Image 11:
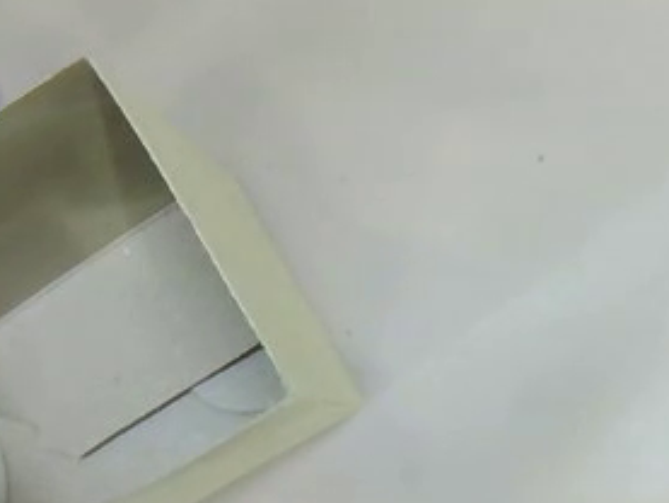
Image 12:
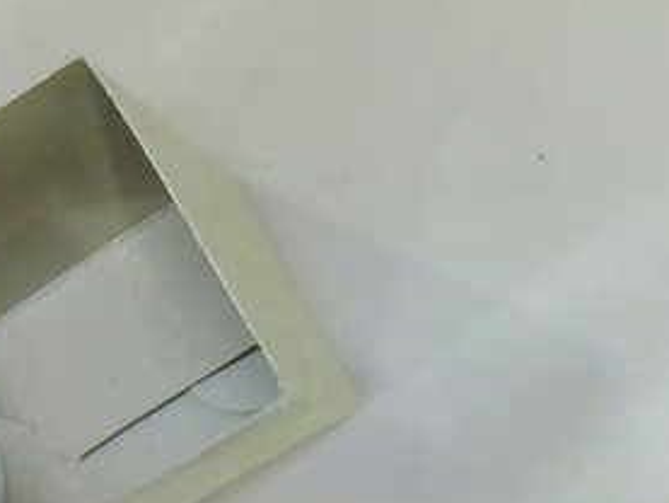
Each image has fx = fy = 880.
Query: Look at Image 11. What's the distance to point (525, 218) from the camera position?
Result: 242 mm
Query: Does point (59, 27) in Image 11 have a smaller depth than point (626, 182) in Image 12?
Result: No
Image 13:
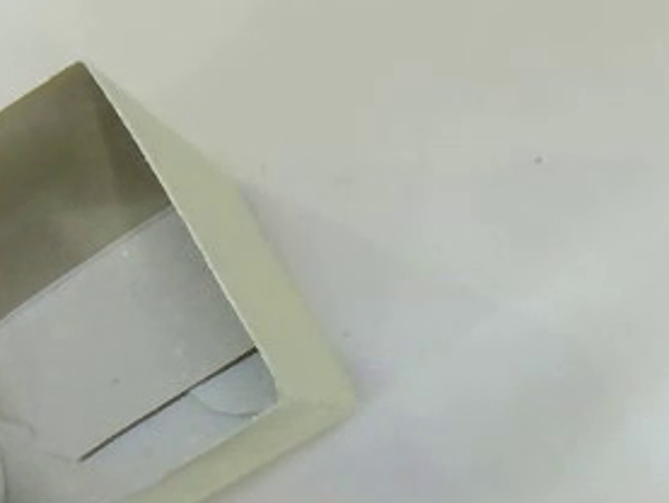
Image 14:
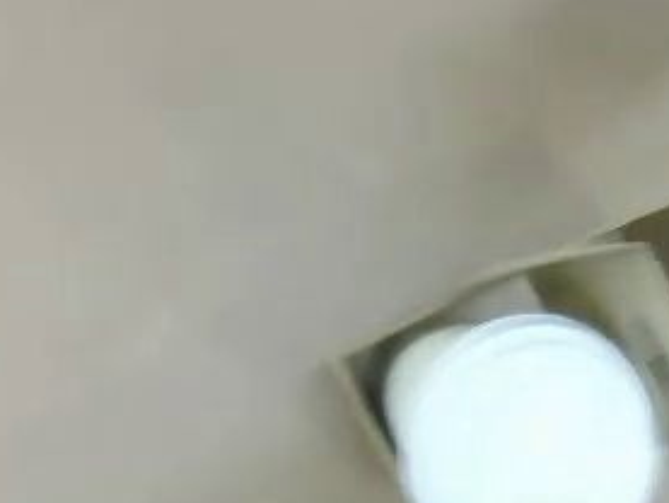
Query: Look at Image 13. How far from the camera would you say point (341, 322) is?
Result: 247 mm
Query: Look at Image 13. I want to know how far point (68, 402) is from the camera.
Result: 258 mm
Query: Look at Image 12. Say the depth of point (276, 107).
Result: 266 mm
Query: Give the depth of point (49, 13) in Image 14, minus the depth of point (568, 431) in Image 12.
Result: 242 mm
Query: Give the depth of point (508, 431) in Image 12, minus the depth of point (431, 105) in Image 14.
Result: -247 mm
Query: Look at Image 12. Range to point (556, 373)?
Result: 230 mm
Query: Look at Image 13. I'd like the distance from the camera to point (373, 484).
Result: 234 mm
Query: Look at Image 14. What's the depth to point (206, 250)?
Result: 457 mm
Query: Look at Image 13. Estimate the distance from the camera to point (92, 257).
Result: 265 mm
